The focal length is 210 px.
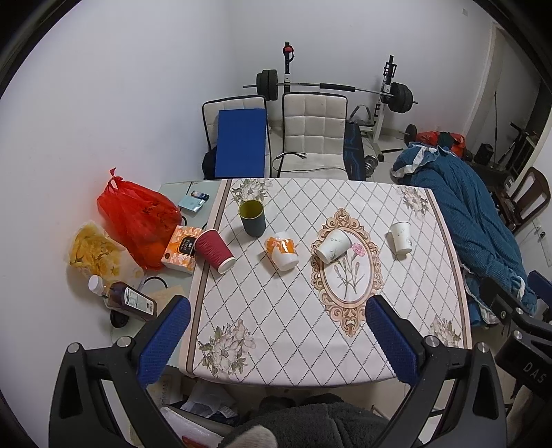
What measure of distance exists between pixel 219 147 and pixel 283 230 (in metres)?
0.79

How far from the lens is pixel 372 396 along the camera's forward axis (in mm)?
865

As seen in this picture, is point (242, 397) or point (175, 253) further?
point (242, 397)

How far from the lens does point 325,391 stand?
90.7 cm

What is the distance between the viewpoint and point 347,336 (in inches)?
19.12

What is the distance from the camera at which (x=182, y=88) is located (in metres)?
0.82

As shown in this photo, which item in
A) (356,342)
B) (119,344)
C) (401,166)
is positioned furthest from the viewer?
(401,166)

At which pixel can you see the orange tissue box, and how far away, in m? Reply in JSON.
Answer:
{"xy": [181, 249], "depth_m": 0.588}

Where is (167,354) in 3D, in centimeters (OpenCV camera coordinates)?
(-5.5, 6.1, 8.4)

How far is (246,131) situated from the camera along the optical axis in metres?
1.13

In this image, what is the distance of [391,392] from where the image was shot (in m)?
0.86

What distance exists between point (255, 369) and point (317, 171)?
3.705 ft

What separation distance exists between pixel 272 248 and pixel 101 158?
1.988 ft

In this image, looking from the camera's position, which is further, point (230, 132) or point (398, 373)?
point (230, 132)

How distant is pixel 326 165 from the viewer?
4.207 ft

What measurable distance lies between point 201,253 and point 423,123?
9.498 feet

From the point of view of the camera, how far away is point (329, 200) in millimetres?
728

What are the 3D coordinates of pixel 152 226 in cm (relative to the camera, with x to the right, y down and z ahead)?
(-38.2, -2.3, 57.3)
